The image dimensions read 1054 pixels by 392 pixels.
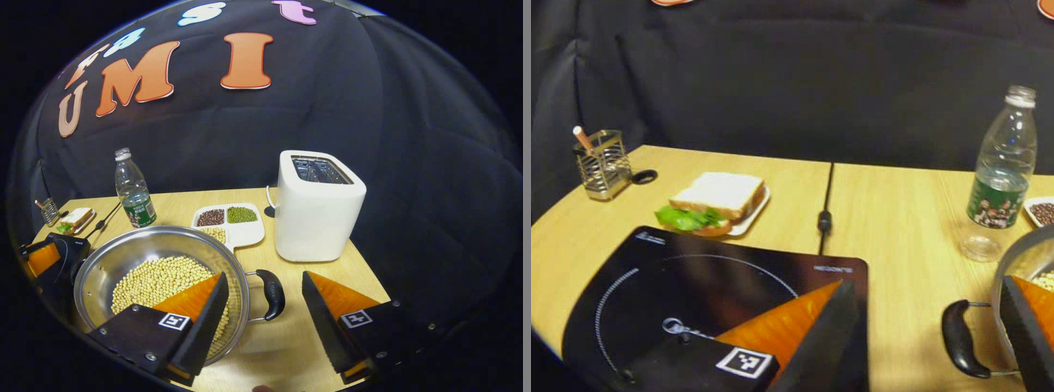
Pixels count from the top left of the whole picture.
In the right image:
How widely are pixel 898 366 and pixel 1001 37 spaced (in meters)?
0.580

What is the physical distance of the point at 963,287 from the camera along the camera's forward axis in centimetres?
29.9

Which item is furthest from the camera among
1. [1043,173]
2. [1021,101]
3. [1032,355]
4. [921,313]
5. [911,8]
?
[1043,173]

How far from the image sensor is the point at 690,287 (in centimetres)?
28.0

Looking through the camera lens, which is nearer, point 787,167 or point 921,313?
point 921,313

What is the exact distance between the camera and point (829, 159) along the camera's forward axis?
665 mm

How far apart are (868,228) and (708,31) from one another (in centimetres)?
54.6

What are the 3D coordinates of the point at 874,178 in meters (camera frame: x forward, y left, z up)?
(0.526, -0.143, 0.033)

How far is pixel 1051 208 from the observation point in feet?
1.111

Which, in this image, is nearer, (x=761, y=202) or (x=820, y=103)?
(x=761, y=202)

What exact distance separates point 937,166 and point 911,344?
469mm

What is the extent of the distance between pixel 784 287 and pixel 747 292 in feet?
0.118

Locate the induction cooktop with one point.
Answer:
(692,283)

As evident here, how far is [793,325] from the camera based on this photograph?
0.119 metres

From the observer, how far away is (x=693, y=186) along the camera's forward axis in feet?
1.474

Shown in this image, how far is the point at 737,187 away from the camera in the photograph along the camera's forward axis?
1.468ft

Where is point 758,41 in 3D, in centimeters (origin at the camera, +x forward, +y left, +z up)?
(53.8, 9.3, 33.0)

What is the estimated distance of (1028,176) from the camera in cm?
24.7
